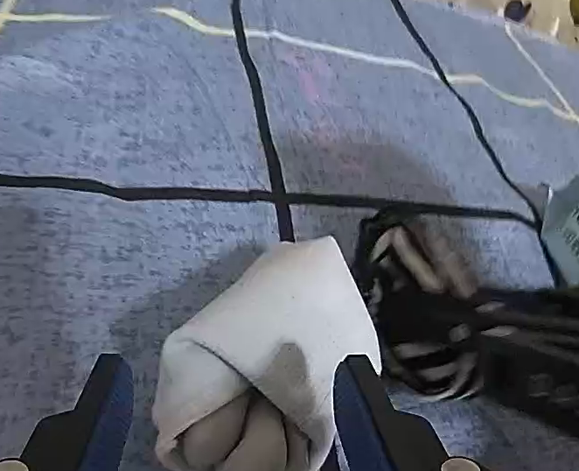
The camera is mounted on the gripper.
Prompt: Length of the straight line joining the surface at (9,148) and the surface at (379,53) in meters? Number only.
Response: 0.242

Prompt: Does the surface at (400,152) appear deeper in the image than the surface at (510,59)? Answer yes or no.
Response: No

Prompt: Which object, the surface at (9,148) or the surface at (379,53), has more distance to the camera?
Response: surface at (379,53)

